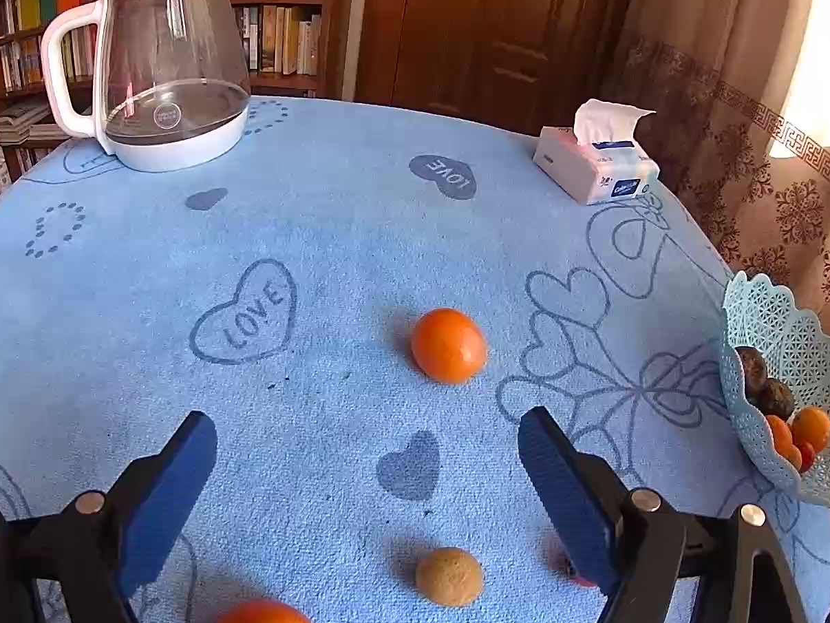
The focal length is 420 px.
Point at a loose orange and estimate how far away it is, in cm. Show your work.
Location: (447, 343)
Opposite edges: (419, 317), (476, 374)
Apparent size = sqrt((476 - 419)**2 + (374 - 317)**2) = 81 px
True size ~ 4.2 cm
Distance = focal length * true size / apparent size = 420 * 4.2 / 81 = 21.8 cm
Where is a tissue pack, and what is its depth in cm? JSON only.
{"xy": [594, 166], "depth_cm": 35.3}
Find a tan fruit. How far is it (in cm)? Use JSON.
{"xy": [449, 576], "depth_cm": 13.5}
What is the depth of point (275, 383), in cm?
21.3
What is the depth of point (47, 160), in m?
0.327
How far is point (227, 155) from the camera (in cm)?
36.1
